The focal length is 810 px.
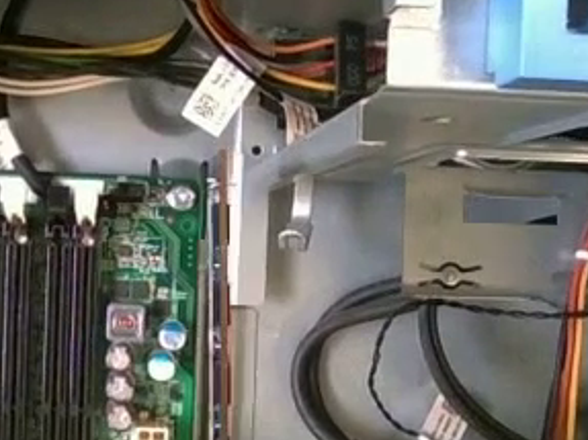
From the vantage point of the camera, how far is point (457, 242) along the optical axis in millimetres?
224

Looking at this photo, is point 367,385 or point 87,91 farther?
point 367,385

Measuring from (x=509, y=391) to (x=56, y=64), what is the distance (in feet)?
0.603

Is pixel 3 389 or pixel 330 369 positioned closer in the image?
pixel 3 389

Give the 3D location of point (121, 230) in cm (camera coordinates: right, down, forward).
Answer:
(-5.4, 0.3, 24.9)

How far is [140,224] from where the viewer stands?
25.0cm

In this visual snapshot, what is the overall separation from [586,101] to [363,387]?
17.2 centimetres

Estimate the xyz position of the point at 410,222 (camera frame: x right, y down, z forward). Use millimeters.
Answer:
(30, 1, 222)

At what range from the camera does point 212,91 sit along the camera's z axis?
0.753 ft

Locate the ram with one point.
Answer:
[220, 365]

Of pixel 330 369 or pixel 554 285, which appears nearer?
pixel 554 285

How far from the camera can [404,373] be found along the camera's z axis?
280mm

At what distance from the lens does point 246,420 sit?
26.9cm

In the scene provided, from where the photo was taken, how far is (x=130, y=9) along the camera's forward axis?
0.261m

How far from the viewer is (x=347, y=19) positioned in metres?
0.241

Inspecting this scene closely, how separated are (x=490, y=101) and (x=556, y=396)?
0.403 feet

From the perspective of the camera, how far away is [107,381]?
0.794 feet

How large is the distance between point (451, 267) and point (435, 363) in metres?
0.039
